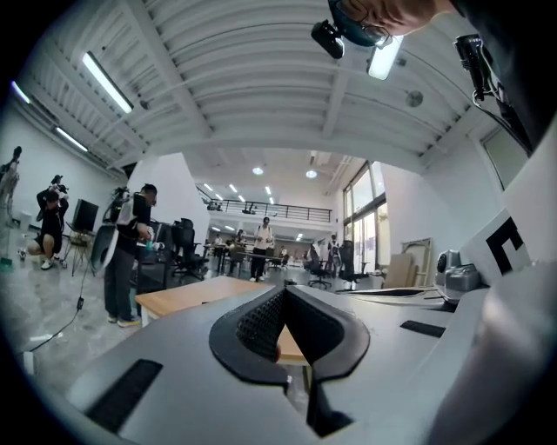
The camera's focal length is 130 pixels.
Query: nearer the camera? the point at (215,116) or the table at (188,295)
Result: the table at (188,295)
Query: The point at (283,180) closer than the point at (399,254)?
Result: no
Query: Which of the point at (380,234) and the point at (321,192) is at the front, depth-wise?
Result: the point at (380,234)
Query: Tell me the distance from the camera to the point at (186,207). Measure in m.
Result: about 3.90 m
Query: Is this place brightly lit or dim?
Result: Brightly lit.
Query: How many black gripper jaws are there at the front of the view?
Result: There are two black gripper jaws.
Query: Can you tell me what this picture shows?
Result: A wide fisheye view past a black two-jawed gripper into a bright, white-walled workspace with a high ceiling, where several people stand or crouch among tables, office chairs and equipment.
